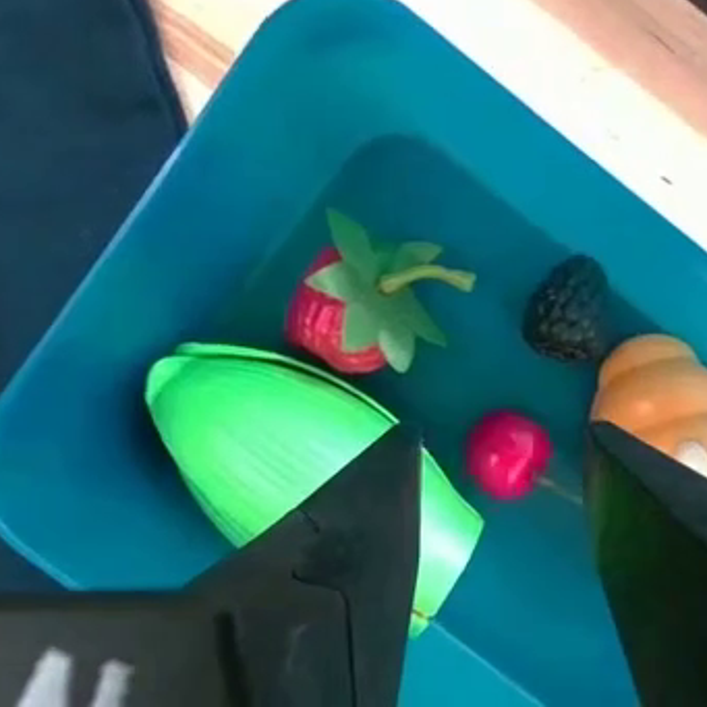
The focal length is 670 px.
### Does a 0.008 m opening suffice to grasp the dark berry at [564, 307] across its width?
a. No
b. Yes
a

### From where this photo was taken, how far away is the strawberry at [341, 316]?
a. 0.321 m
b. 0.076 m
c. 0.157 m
c

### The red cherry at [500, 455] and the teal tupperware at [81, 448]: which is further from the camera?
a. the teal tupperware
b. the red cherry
b

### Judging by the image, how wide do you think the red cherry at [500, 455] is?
0.023 m

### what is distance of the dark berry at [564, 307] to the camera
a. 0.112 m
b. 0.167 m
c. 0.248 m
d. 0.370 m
b

